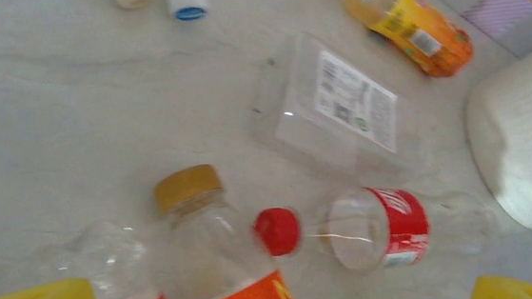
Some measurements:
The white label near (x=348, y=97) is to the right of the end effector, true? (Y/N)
Y
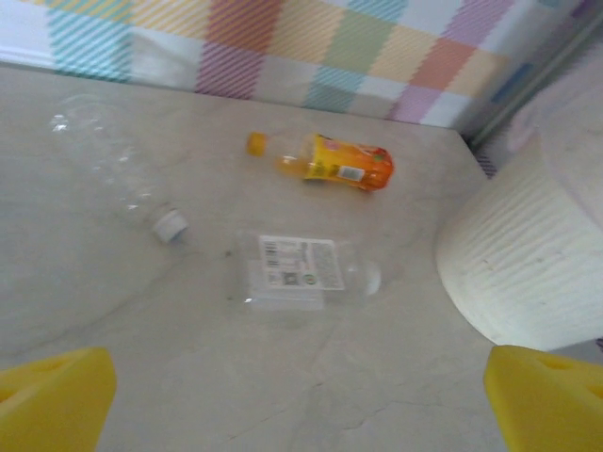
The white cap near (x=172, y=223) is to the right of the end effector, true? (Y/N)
N
